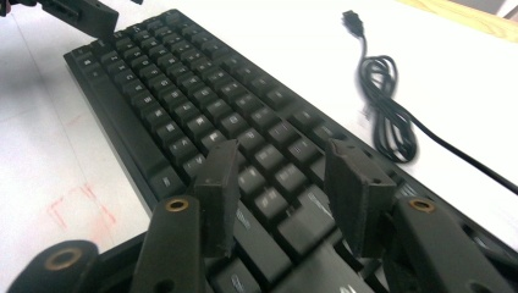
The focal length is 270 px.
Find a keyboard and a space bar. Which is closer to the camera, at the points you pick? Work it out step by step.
Keyboard: pixel (180, 95), depth ~ 20.3 cm
Space bar: pixel (149, 160), depth ~ 16.8 cm
Depths: 16.8 < 20.3
Answer: space bar
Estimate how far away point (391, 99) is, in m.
0.20
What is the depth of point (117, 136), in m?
0.19
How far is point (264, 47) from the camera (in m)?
0.27
